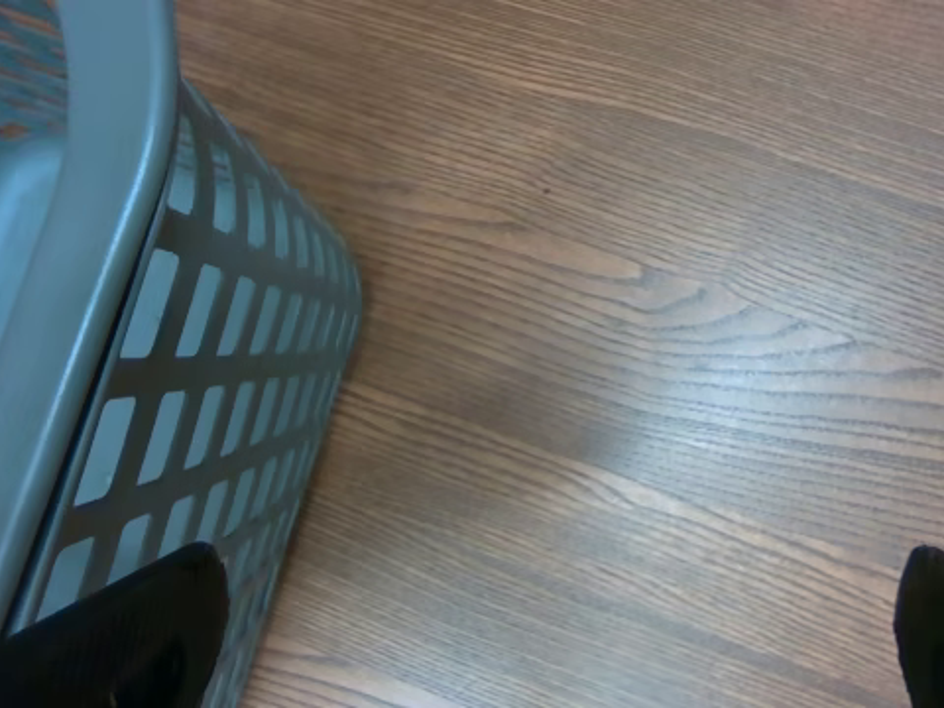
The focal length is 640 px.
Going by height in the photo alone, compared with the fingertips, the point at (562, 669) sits lower.
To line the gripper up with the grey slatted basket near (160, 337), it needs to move 10 cm to the left.
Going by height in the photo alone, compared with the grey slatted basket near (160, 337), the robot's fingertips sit lower.
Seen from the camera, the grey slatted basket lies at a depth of 17 cm.
